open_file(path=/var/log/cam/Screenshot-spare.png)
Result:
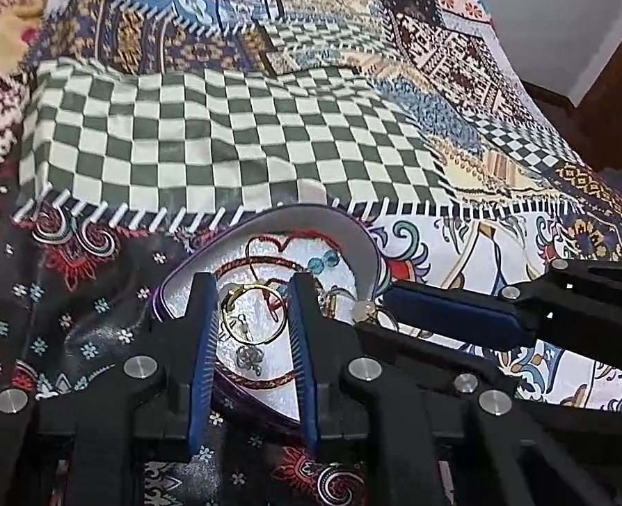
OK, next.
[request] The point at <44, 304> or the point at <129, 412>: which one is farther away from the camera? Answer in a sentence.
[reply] Comparing the point at <44, 304> with the point at <129, 412>, the object at greater depth is the point at <44, 304>.
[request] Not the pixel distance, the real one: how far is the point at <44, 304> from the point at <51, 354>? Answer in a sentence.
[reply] The distance from the point at <44, 304> to the point at <51, 354> is 0.8 inches.
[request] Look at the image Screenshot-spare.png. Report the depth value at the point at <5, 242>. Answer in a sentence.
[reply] The camera sees the point at <5, 242> at a depth of 6.2 inches.
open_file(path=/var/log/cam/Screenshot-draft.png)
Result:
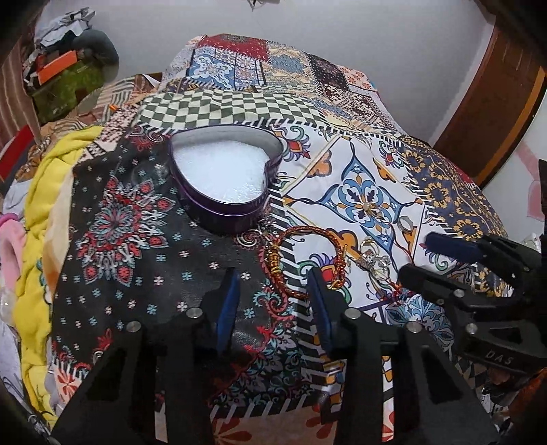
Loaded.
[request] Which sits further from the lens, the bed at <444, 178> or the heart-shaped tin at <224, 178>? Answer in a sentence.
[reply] When the heart-shaped tin at <224, 178> and the bed at <444, 178> are compared by camera distance, the farther is the bed.
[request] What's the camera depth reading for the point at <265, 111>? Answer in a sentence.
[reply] From the viewpoint of this photo, the point at <265, 111> is 9.0 inches away.
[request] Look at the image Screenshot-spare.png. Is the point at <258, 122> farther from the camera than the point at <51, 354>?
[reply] yes
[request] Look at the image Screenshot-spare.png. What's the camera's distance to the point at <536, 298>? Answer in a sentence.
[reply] Along the camera's viewing axis, the point at <536, 298> is 5.3 inches out.
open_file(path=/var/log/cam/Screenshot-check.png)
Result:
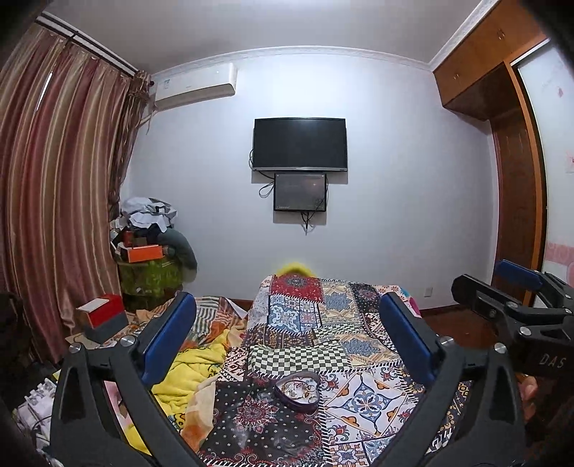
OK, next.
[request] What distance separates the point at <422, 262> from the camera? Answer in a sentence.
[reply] The depth of the point at <422, 262> is 66.3 inches.
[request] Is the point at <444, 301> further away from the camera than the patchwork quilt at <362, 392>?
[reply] yes
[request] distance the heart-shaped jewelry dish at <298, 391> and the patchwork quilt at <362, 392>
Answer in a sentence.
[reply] Taking depth into account, the heart-shaped jewelry dish at <298, 391> and the patchwork quilt at <362, 392> are 5.7 inches apart.
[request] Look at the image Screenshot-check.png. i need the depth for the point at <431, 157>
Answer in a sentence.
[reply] The camera depth at the point at <431, 157> is 62.3 inches.
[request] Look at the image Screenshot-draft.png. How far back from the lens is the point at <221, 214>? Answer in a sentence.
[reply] In camera coordinates, the point at <221, 214> has a depth of 5.3 inches.
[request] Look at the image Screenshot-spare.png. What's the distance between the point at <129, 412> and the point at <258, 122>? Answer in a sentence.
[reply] As the crow flies, the point at <129, 412> to the point at <258, 122> is 8.0 inches.
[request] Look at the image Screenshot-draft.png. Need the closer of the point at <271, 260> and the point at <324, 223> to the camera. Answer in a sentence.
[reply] Comparing how far the point at <271, 260> and the point at <324, 223> are from the camera, the nearer is the point at <271, 260>.
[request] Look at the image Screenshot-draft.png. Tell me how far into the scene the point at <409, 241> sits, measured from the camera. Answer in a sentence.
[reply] The point at <409, 241> has a depth from the camera of 7.6 inches.
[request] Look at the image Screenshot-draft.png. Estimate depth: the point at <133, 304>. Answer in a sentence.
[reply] The point at <133, 304> sits 4.1 inches from the camera.
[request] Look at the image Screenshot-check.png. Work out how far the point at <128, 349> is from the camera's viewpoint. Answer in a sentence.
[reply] The z-distance from the camera to the point at <128, 349> is 2.6 inches.
